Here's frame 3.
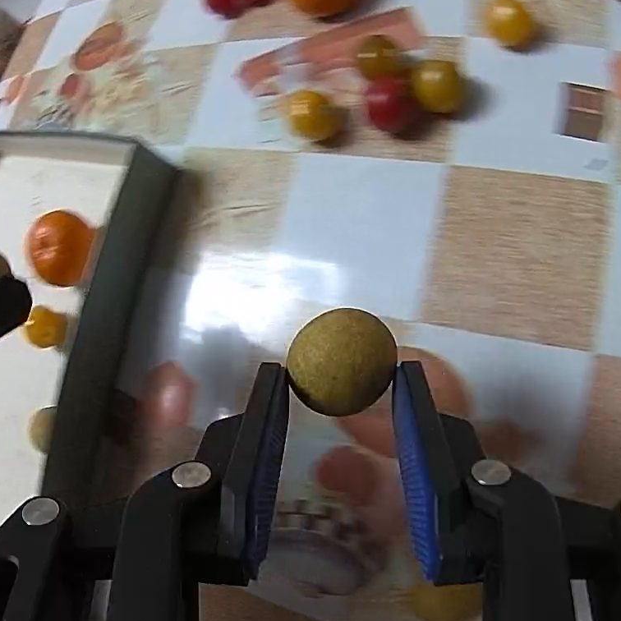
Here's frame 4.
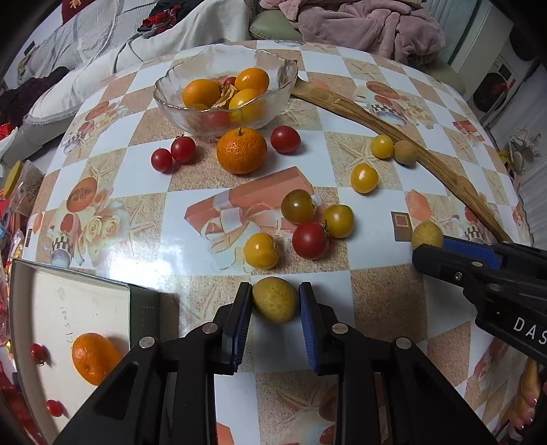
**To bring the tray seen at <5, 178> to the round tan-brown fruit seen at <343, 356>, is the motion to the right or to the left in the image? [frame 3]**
Right

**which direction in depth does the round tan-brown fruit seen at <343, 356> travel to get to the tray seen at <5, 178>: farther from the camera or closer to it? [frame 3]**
Farther

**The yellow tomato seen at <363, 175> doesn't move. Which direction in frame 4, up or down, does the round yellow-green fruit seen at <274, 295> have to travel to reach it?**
Up

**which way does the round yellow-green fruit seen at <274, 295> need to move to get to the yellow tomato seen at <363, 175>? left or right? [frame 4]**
Right

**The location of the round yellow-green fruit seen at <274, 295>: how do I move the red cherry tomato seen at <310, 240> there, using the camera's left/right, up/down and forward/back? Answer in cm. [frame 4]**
Left by 2.1 cm / down by 2.9 cm / back by 1.5 cm

